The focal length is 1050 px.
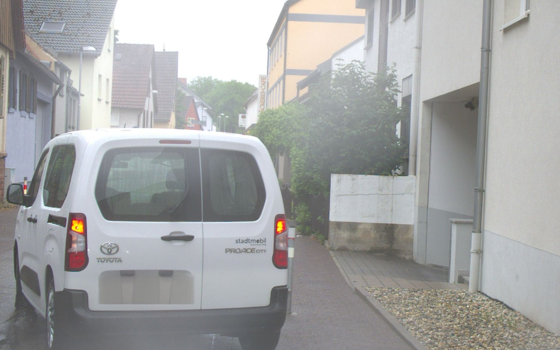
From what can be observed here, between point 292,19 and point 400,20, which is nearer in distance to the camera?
point 400,20

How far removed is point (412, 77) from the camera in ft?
69.5

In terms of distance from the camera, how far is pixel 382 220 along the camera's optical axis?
18.7 m

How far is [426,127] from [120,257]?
12.1 m

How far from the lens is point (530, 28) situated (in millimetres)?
11121

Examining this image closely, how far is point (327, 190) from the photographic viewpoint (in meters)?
21.5

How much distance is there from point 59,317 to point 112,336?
15.3 inches

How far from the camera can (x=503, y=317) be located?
10719 mm

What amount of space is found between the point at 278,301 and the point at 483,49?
7.10 meters

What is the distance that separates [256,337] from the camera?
24.8ft

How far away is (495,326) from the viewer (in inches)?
400

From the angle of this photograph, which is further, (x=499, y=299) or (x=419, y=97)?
(x=419, y=97)

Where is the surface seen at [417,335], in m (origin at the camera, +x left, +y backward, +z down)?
(-1.24, -9.53, 1.44)

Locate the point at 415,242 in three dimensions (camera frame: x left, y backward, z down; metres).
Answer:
(-2.40, -18.65, 1.18)

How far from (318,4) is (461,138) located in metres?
35.7

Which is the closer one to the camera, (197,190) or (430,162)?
(197,190)

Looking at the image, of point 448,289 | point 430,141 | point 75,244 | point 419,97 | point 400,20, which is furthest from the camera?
point 400,20

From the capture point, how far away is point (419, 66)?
20.1 meters

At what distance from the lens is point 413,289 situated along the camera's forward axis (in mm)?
13428

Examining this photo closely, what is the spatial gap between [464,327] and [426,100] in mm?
9020

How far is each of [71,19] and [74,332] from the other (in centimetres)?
4919

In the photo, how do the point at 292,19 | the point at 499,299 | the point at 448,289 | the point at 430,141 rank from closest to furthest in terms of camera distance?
1. the point at 499,299
2. the point at 448,289
3. the point at 430,141
4. the point at 292,19

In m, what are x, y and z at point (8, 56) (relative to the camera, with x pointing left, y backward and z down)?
(6.61, -25.66, -2.86)
